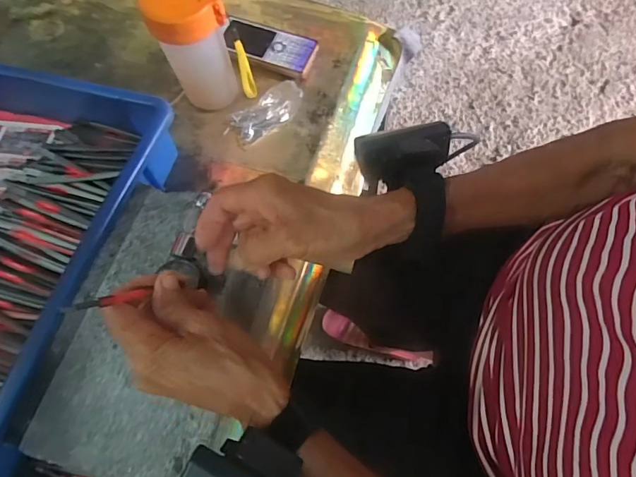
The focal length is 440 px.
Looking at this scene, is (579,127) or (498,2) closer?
(579,127)

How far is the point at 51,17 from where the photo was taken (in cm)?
58.5

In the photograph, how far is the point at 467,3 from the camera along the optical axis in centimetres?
130.5

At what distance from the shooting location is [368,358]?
0.911m

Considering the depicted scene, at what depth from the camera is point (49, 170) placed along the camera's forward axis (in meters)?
0.438

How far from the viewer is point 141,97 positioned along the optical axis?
0.432 m

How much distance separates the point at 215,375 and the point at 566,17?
4.866ft

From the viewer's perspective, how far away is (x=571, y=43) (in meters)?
1.221

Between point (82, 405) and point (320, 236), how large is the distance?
0.740 feet

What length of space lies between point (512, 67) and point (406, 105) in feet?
1.079

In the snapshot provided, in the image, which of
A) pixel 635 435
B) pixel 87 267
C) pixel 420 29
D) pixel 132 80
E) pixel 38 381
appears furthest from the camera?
pixel 420 29

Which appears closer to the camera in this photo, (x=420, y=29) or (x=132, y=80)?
(x=132, y=80)

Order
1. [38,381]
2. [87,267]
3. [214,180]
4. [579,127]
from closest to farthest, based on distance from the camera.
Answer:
[38,381] < [87,267] < [214,180] < [579,127]

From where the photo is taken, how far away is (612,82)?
1.144 metres

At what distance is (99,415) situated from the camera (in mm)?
334

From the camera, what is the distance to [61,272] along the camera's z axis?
0.407 meters

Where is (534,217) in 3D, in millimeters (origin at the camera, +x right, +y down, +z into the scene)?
(162, -16, 317)

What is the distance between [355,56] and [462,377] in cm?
38.8

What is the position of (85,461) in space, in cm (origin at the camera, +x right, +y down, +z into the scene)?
(-16.6, 15.9, 32.3)

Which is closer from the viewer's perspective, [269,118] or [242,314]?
[242,314]

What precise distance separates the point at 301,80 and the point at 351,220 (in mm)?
309

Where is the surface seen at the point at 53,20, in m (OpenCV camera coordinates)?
(-0.337, -0.279, 0.581)
